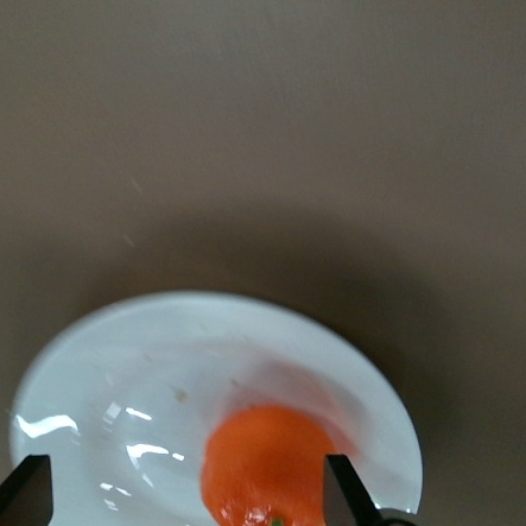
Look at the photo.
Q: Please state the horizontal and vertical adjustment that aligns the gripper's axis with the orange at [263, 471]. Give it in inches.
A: It's 1.3 in right and 1.4 in down.
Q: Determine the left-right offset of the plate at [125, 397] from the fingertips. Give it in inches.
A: Estimate: 1.8 in left.
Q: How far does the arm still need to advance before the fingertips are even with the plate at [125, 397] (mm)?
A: It's 108 mm.
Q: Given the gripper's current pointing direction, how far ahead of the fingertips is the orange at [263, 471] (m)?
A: About 0.064 m, forward only.
